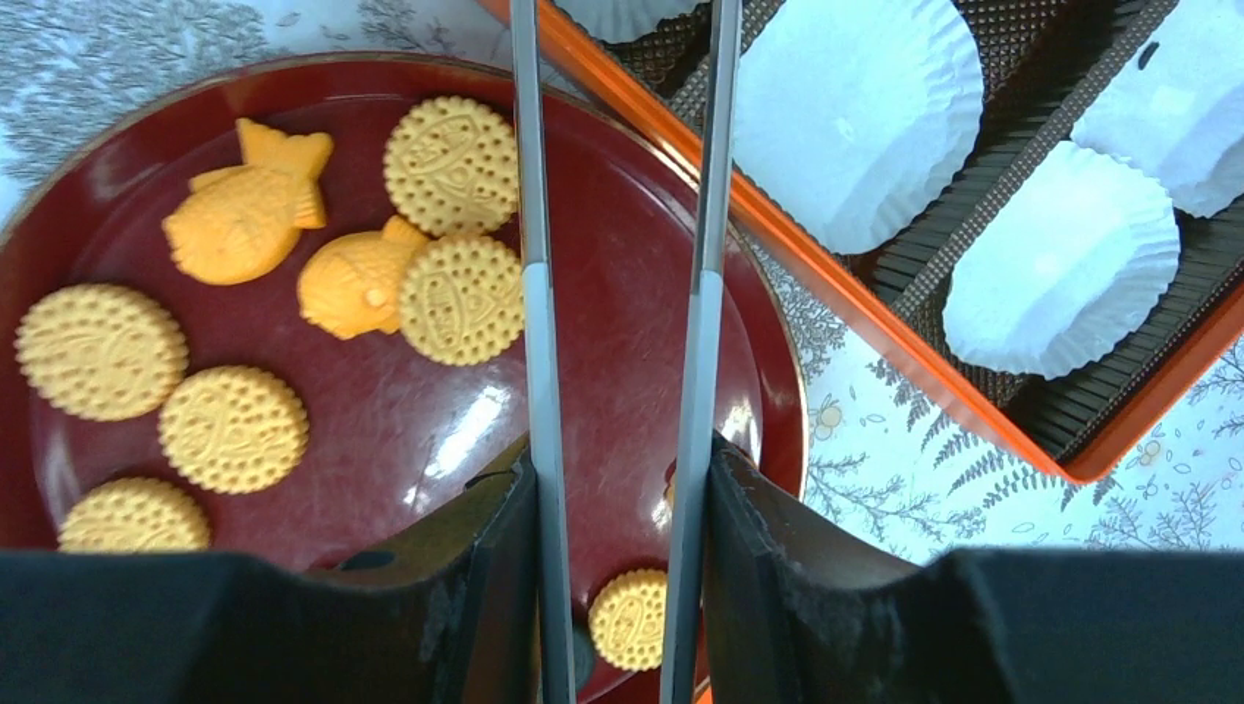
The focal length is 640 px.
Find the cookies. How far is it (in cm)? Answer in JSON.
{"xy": [455, 166], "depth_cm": 21.6}
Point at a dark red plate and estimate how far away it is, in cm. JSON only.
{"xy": [624, 292], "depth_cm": 24.9}
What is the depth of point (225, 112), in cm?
20.1
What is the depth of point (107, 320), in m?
0.212
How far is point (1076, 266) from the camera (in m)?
0.268
